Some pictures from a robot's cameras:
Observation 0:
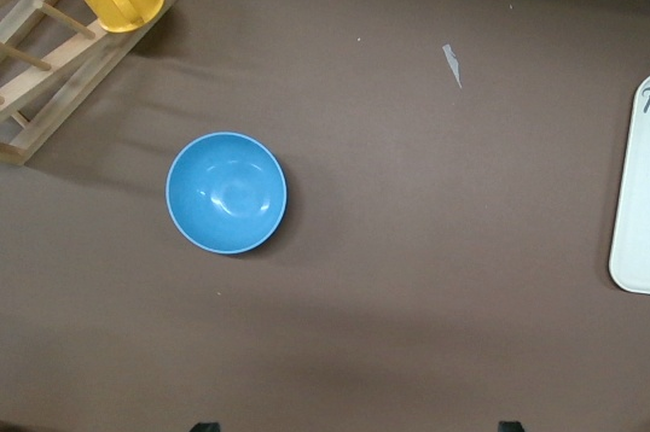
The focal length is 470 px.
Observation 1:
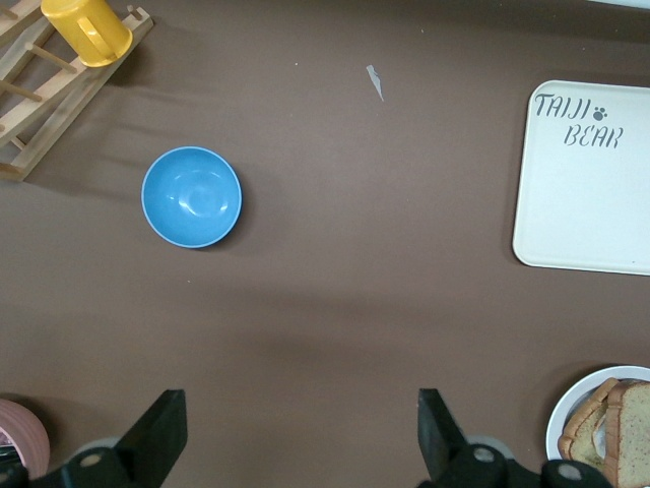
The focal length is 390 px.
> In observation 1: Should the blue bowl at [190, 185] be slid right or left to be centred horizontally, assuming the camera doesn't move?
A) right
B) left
A
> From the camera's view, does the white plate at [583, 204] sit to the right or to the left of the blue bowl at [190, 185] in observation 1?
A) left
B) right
B
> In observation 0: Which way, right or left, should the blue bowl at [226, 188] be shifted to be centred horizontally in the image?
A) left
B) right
B
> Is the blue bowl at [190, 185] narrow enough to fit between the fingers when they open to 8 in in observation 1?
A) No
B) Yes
B
